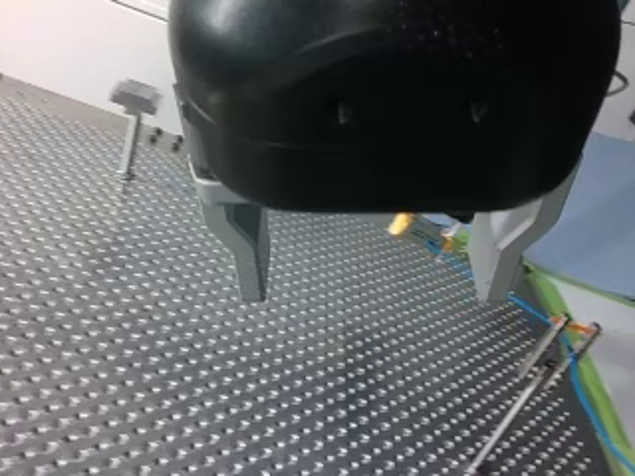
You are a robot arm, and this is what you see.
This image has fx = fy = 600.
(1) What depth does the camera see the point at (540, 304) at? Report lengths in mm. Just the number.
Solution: 811
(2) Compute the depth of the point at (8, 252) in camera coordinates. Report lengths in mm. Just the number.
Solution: 525
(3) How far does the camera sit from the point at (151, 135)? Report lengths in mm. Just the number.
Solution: 814
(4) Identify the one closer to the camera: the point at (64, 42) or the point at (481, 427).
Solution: point at (481, 427)
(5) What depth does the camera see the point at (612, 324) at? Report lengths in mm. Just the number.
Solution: 843
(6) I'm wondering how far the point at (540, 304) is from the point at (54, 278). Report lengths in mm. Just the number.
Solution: 605
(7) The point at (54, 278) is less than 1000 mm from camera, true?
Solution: yes
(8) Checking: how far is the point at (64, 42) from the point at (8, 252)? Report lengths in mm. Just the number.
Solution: 851
